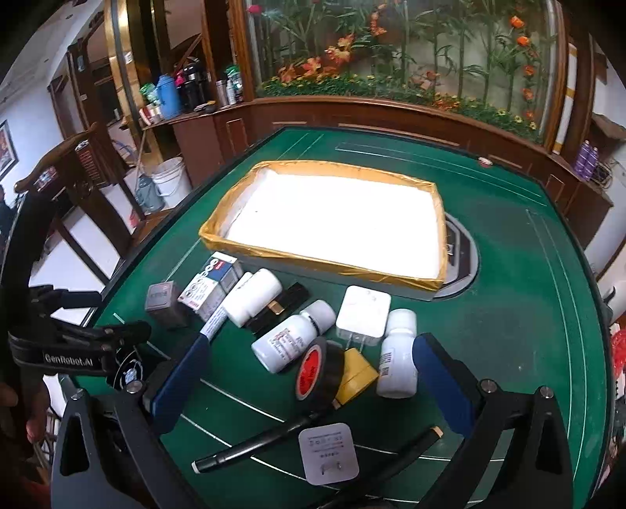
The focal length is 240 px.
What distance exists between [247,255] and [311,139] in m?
0.449

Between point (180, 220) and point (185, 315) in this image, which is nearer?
point (185, 315)

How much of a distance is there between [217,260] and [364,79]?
1.279 metres

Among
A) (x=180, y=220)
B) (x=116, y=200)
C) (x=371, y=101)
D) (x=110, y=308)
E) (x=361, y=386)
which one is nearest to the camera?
(x=361, y=386)

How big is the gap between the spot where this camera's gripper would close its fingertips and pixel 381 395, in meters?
0.104

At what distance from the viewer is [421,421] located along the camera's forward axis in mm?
163

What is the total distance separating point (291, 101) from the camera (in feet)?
3.747

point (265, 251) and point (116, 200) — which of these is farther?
point (116, 200)

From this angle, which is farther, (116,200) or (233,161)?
(116,200)

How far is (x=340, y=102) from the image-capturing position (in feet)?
3.493

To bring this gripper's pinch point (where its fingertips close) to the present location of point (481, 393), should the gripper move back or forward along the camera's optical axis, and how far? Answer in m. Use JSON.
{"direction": "back", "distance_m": 0.071}

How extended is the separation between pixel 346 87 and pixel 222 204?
1.170 metres

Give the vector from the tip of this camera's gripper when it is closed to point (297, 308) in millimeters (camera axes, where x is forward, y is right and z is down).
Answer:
(121, -15, 11)

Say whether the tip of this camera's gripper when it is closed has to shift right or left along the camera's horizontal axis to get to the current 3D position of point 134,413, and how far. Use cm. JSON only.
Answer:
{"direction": "left", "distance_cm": 5.6}

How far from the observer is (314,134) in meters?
0.606

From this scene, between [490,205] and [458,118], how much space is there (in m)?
0.902

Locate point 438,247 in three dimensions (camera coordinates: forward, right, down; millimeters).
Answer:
(246, 145, -18)

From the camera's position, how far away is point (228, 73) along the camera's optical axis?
113.5 cm

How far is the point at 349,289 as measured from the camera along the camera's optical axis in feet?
0.776

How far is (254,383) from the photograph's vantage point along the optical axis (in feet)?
0.657

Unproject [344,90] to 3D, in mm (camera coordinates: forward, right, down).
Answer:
(1051, 181, -938)

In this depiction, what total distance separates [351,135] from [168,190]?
1.692 meters

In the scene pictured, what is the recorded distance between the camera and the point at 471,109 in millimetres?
850

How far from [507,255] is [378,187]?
235 millimetres

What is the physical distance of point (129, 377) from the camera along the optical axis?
0.173 metres

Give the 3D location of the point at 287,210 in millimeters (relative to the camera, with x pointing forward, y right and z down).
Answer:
(354, -36, -79)

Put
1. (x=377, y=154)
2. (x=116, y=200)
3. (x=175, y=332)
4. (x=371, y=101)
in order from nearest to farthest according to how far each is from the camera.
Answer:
(x=175, y=332), (x=377, y=154), (x=371, y=101), (x=116, y=200)
